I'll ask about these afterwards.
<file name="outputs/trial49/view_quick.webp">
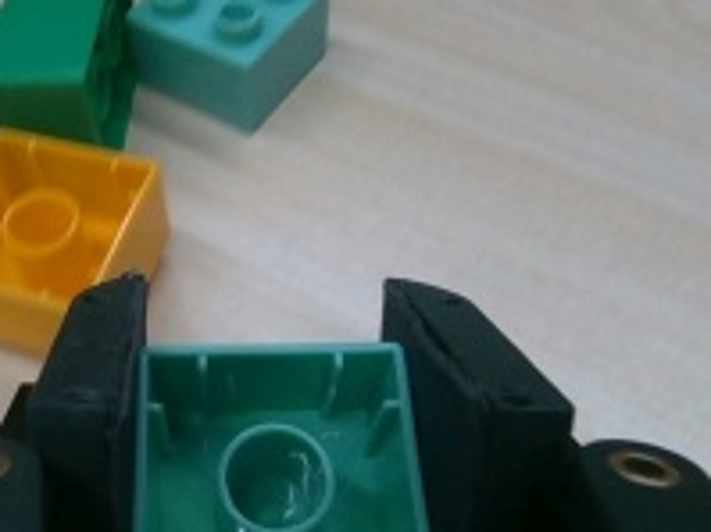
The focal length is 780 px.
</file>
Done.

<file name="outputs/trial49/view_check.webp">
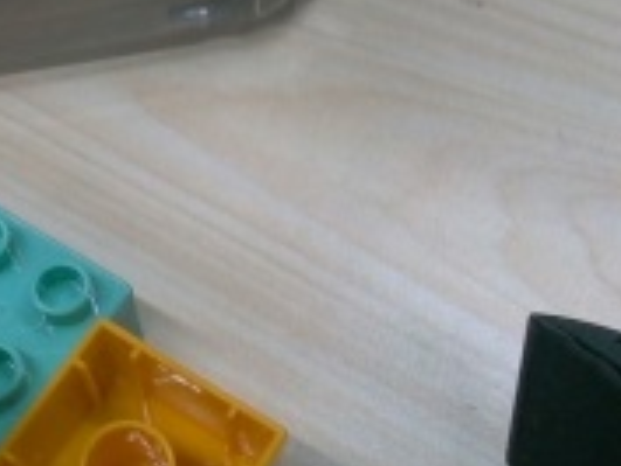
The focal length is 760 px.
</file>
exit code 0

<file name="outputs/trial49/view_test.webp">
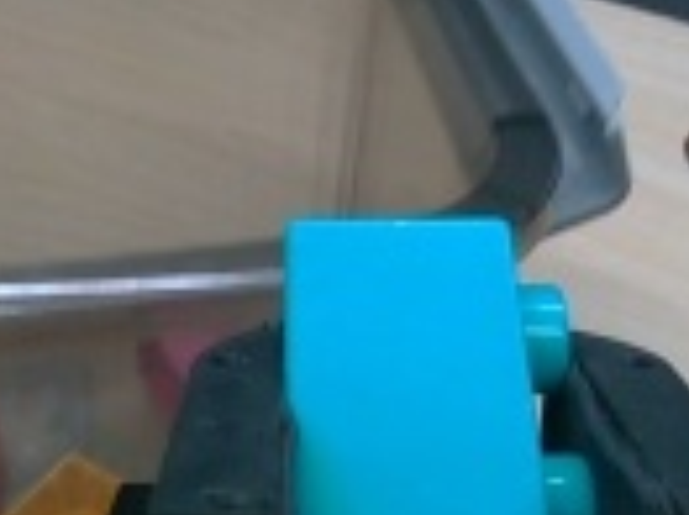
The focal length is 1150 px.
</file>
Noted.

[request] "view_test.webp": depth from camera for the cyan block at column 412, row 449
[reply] 8.9 cm from the camera.
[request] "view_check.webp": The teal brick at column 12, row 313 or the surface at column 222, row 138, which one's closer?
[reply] That would be the teal brick at column 12, row 313.
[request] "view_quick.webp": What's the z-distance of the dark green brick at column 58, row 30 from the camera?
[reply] It's about 13.4 cm away.
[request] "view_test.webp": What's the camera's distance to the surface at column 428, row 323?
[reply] Close to 9.7 cm.
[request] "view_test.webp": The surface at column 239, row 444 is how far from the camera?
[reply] The depth is 8.2 cm.
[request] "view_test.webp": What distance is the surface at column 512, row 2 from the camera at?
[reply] Close to 25.1 cm.
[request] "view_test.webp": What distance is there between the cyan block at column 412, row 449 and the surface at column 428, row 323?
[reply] The distance is about 1.2 cm.
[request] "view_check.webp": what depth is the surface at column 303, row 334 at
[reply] Its depth is about 13.4 cm.
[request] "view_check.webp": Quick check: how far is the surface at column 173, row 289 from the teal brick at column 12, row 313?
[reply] Around 3.4 cm.
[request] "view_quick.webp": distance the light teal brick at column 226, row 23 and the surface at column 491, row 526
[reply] Approximately 11.0 cm.
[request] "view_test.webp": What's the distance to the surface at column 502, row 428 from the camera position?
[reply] Depth: 9.1 cm.
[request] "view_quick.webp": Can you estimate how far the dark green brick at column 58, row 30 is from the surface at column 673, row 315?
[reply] My estimate is 12.0 cm.
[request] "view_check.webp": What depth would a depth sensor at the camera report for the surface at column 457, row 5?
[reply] Roughly 18.1 cm from the viewpoint.
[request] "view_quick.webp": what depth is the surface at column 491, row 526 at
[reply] Roughly 7.7 cm.
